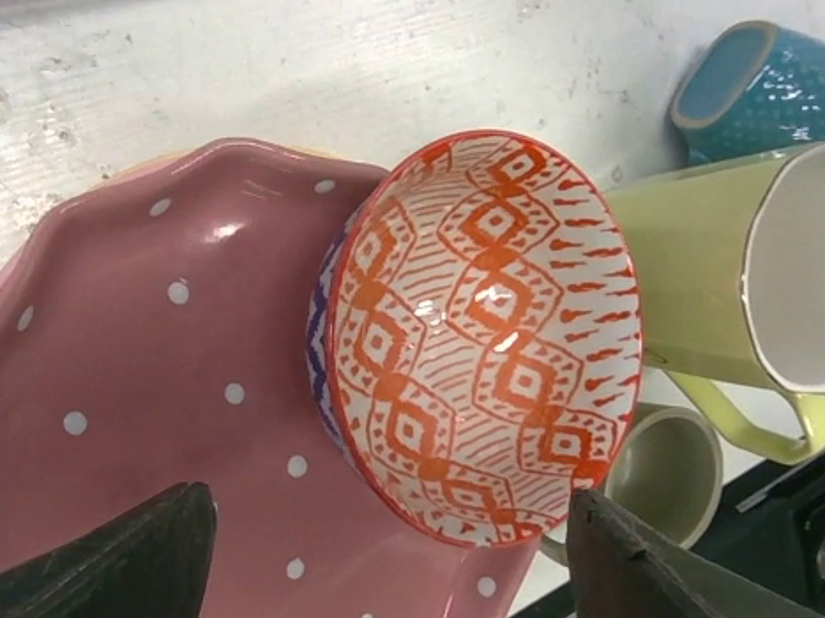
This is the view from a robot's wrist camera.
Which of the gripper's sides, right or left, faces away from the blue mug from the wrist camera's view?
Left

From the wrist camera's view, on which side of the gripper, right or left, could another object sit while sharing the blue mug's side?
Right

